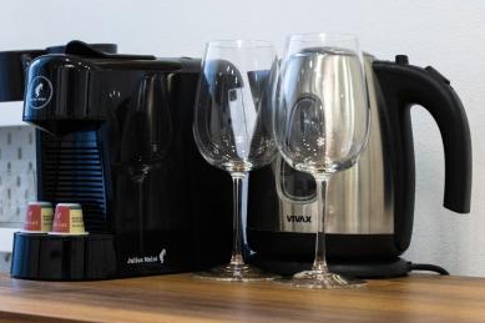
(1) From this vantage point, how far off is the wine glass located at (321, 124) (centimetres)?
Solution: Maybe 124.4 centimetres.
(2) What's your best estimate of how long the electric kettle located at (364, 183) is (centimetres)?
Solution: 23.7 centimetres.
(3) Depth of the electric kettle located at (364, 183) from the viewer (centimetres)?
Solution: It's 130.6 centimetres away.
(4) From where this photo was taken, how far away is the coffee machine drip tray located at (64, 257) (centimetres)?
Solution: Looks like 129.2 centimetres.
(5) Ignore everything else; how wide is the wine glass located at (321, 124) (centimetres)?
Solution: Somewhere near 8.1 centimetres.
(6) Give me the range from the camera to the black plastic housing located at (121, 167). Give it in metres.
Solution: 1.331 metres.
